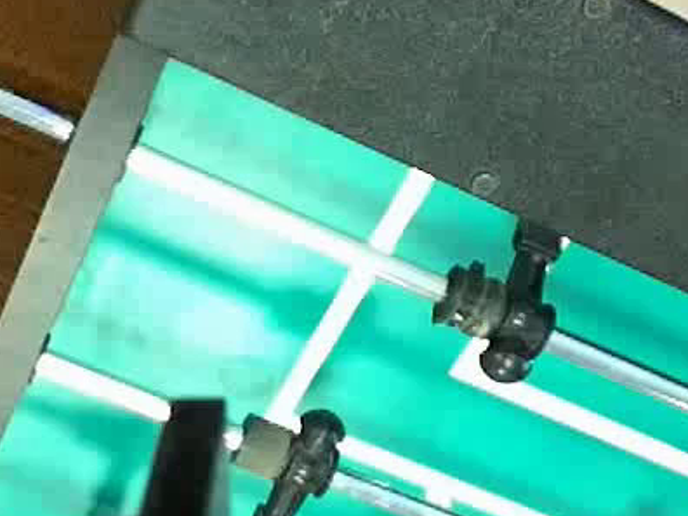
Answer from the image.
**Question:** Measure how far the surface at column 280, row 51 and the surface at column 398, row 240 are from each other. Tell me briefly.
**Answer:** ~23.1 cm

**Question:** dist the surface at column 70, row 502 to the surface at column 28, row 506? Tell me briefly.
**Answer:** Best guess: 3.2 cm.

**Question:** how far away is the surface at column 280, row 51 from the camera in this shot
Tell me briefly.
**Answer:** That's 57.8 cm.

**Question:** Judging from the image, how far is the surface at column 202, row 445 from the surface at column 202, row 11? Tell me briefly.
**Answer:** My estimate is 45.1 cm.

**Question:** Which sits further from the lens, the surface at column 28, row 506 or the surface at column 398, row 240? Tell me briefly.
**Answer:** I'd go with the surface at column 28, row 506.

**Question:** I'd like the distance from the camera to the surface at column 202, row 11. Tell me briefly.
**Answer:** 57.0 cm from the camera.

